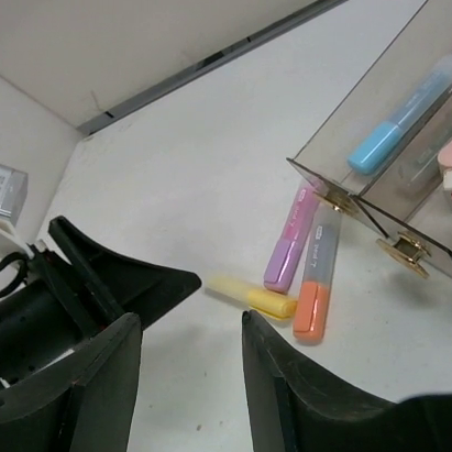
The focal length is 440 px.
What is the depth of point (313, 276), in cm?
34.5
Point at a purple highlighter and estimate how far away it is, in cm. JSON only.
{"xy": [286, 255], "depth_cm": 37.0}
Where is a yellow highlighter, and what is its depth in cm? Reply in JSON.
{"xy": [276, 305], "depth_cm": 35.0}
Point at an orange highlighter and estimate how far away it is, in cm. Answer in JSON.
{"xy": [312, 304], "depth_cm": 33.1}
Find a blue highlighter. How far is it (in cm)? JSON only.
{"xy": [374, 150], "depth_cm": 34.8}
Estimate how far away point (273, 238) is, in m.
0.411
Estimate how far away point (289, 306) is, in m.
0.345
